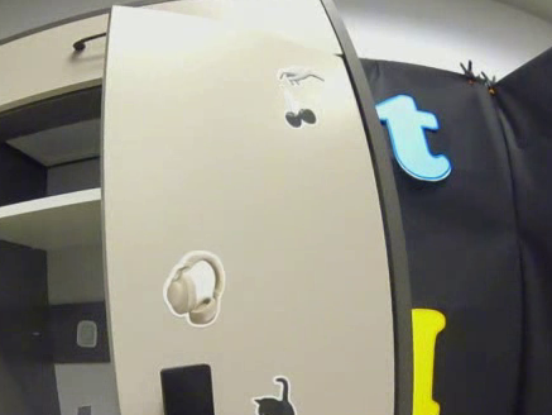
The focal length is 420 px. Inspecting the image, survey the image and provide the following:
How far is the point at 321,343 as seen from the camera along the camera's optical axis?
326 millimetres

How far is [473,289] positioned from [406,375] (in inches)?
29.87

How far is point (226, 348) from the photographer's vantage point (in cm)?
27.9

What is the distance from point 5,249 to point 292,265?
45.6 centimetres

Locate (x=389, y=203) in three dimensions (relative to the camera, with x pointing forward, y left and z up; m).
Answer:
(0.411, -0.117, 0.010)

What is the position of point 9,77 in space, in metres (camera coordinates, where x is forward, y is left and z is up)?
(0.435, 0.330, 0.224)

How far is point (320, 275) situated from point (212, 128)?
16.7 cm

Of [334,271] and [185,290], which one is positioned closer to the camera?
[185,290]

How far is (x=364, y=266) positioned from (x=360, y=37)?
1163 mm

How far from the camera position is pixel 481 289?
100.4cm

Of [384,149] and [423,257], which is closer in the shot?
[384,149]

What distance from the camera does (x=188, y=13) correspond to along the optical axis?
0.481 metres

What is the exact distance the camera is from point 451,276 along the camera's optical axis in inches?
39.28

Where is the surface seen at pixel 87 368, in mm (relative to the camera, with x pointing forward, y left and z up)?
(603, 331, -312)

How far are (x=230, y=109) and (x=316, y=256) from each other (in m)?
0.163

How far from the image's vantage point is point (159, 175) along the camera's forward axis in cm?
29.2

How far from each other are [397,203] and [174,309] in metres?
0.263

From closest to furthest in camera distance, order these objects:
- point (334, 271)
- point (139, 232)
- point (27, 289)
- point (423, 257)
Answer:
point (139, 232) < point (334, 271) < point (27, 289) < point (423, 257)

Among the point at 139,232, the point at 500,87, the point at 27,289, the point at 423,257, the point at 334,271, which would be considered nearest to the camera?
the point at 139,232

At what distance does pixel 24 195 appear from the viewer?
0.593 meters

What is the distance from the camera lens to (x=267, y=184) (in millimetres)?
344

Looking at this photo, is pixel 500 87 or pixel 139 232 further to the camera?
pixel 500 87

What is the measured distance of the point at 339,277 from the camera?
14.02 inches
